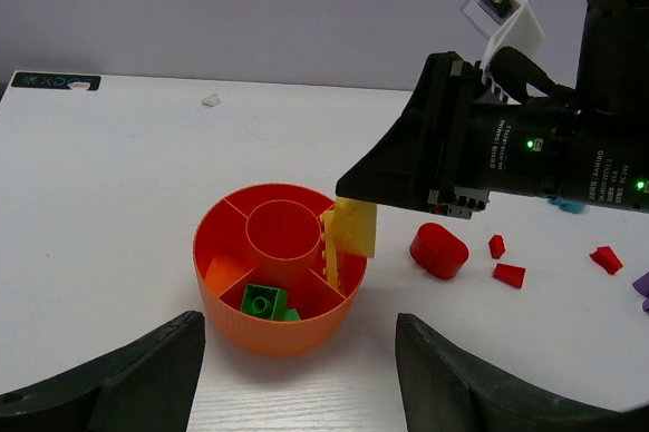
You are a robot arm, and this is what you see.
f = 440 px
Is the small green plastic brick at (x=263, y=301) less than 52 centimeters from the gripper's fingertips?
Yes.
